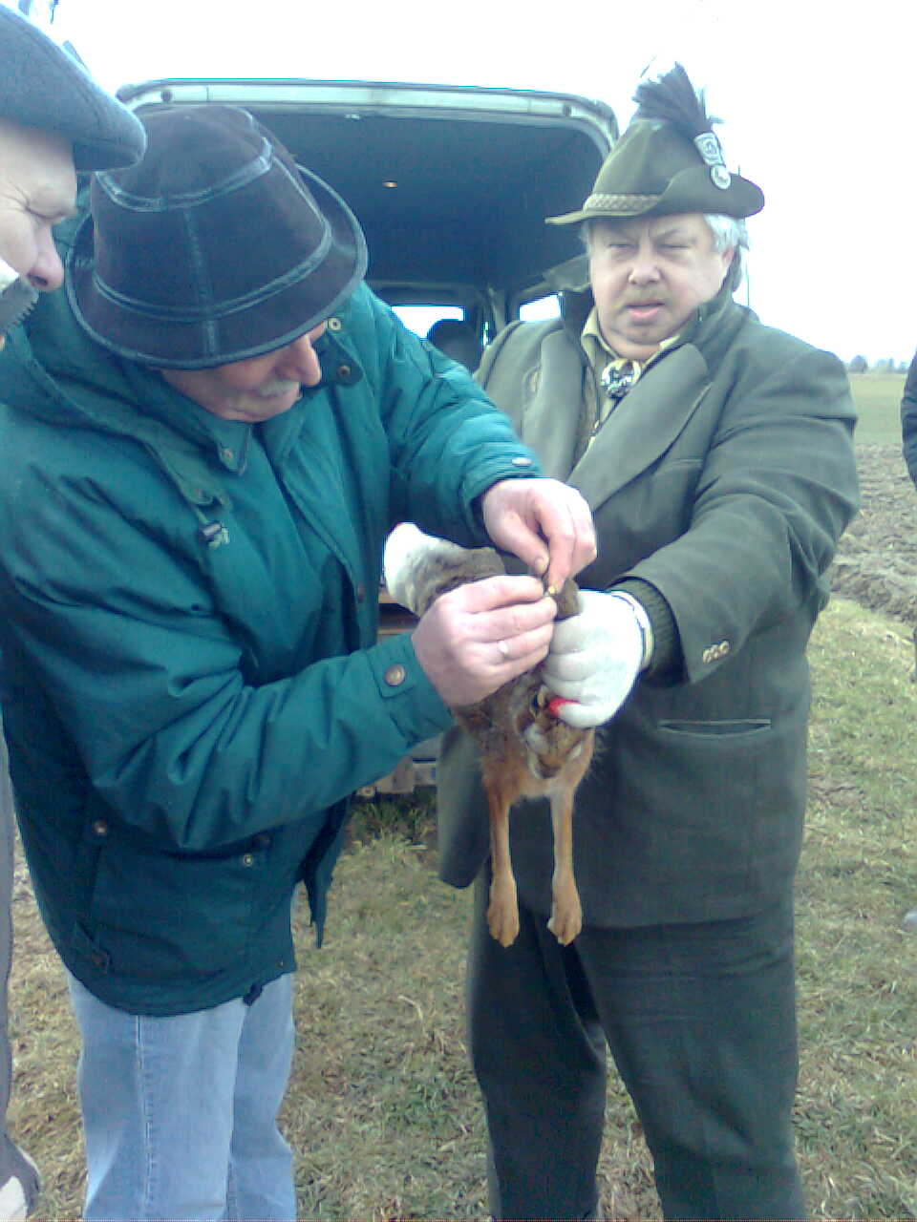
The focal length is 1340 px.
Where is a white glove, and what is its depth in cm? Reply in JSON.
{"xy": [598, 657], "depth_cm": 141.2}
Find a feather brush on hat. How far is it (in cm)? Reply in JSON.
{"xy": [684, 116], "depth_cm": 169.6}
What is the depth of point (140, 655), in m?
1.29
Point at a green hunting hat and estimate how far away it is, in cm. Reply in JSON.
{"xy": [667, 161], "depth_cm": 167.4}
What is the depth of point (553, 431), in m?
1.75
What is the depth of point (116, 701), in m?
1.30
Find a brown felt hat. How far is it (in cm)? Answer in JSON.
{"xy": [212, 244], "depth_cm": 126.9}
